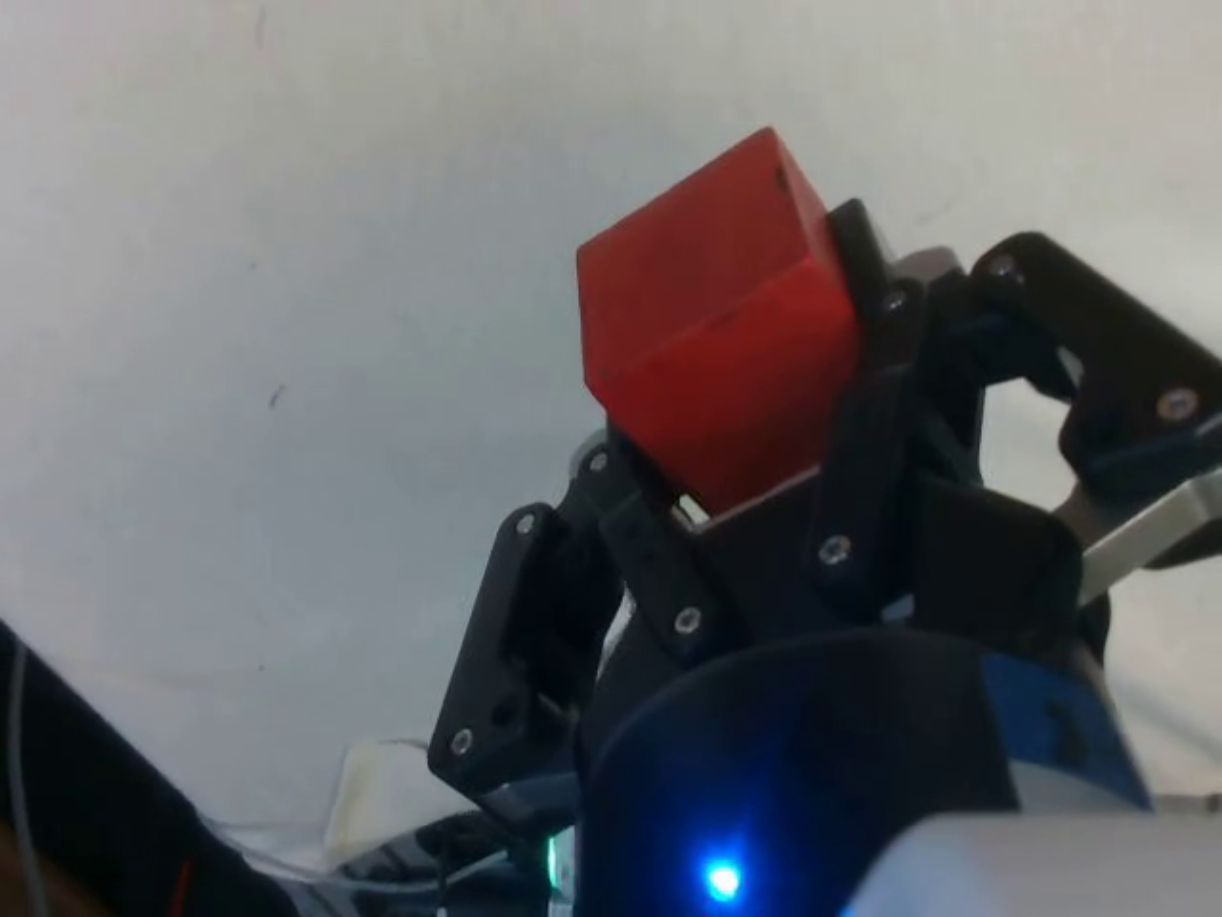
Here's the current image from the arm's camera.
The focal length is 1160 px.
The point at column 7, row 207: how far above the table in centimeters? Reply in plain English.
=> It's 0.0 centimetres up.
